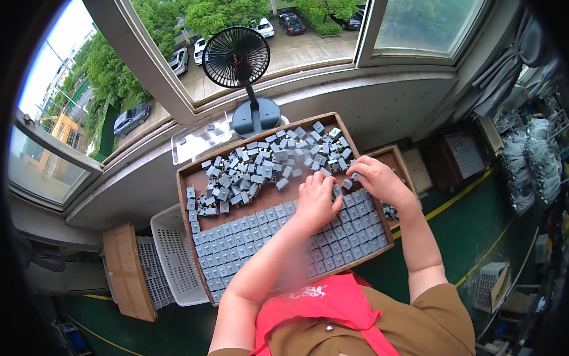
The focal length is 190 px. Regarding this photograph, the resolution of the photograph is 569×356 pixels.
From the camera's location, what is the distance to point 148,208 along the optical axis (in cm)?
107.2

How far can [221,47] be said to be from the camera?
34.9cm

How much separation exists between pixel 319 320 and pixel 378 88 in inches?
33.15

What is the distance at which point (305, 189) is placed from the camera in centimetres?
41.1

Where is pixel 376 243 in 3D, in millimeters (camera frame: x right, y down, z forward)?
(224, 160, 402)

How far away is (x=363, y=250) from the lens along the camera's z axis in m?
0.398

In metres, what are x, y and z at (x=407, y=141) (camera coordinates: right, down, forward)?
(1.212, -0.372, 1.565)

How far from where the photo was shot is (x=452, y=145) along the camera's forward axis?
112.8 cm

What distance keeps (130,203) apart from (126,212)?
7.0 cm

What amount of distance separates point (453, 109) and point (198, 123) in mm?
1604

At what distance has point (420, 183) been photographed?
1368mm

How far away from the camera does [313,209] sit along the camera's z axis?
14.31 inches

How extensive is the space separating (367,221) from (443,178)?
4.916ft

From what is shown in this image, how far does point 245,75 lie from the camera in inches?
19.38

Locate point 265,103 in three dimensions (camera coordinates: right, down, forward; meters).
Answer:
(-0.067, -0.253, 0.610)

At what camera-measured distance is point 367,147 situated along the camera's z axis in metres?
1.277
